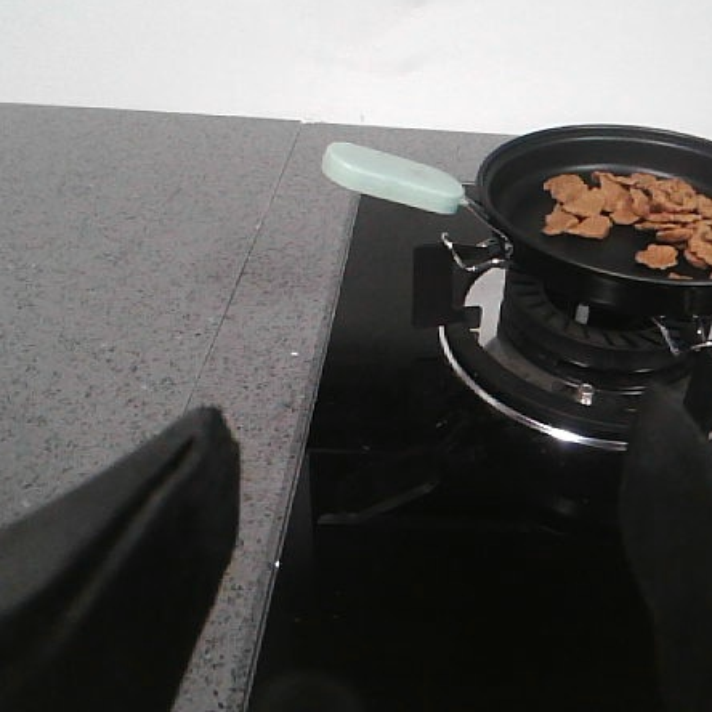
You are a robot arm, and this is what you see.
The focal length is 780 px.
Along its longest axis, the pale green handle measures 6.5 centimetres.
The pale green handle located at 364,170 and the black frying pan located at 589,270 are 10.3 centimetres apart.
